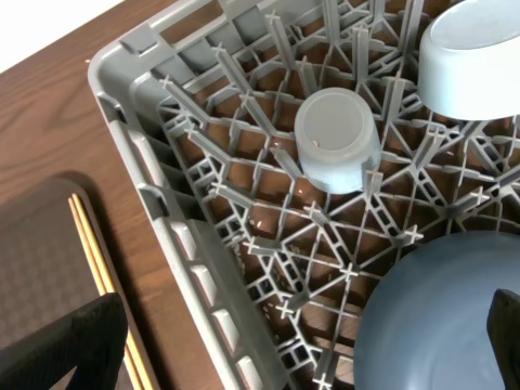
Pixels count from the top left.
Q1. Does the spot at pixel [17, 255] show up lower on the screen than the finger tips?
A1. no

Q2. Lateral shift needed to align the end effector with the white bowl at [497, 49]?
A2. 123 millimeters right

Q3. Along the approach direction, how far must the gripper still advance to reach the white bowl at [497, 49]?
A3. about 179 millimeters

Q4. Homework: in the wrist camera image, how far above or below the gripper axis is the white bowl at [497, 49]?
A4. 62 millimeters up

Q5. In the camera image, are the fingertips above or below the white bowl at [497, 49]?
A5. below

